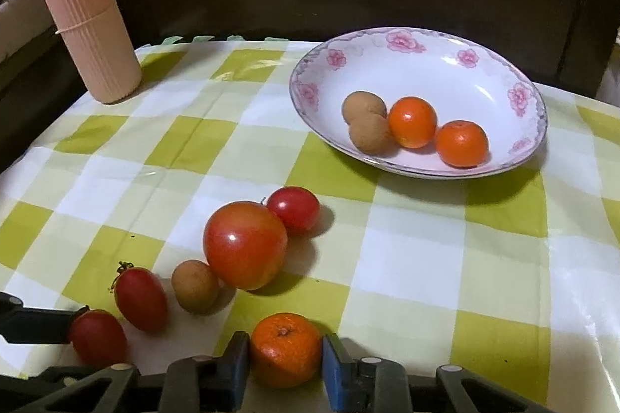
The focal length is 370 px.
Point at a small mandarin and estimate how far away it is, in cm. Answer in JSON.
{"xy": [286, 348], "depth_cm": 13.3}
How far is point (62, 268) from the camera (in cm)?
21.4
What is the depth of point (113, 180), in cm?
25.2
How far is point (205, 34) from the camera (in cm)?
36.6
